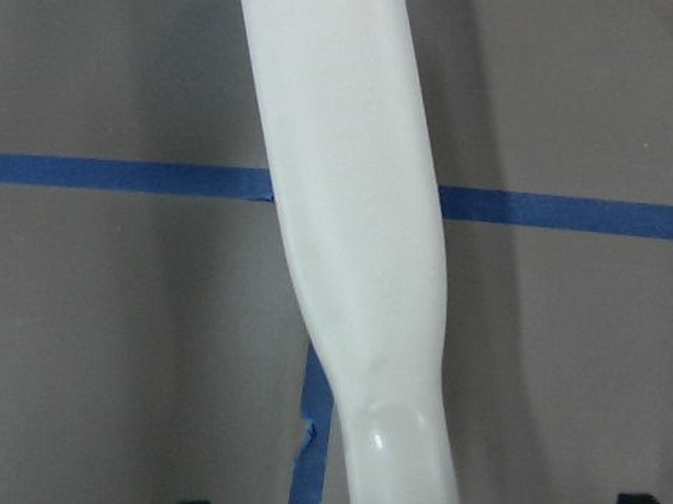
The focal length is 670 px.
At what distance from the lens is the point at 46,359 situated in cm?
21.9

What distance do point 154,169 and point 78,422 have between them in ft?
0.278

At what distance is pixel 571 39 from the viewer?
201mm

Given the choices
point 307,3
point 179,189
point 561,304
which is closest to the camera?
point 307,3

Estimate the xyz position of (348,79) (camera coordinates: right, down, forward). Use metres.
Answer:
(0.003, -0.040, 0.156)

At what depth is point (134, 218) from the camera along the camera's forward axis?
21.9 cm

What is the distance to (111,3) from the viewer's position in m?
0.229

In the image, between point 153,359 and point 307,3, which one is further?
point 153,359

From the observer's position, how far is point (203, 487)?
20.6cm

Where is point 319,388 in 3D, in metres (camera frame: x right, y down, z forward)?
(-0.005, 0.042, 0.203)

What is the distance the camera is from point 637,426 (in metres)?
0.187

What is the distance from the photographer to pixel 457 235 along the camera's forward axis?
7.88 inches

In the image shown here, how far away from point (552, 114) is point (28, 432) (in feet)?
0.635

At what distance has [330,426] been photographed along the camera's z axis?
20.1cm

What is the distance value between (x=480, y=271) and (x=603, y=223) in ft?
0.126

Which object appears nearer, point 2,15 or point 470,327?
point 470,327

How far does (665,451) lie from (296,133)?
13.6 centimetres

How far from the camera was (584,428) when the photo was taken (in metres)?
0.189

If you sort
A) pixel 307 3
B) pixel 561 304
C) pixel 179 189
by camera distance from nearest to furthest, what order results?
1. pixel 307 3
2. pixel 561 304
3. pixel 179 189

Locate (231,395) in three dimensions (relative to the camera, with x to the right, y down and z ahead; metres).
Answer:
(-0.033, 0.045, 0.207)

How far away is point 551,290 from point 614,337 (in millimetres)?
23

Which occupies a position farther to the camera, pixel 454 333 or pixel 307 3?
pixel 454 333
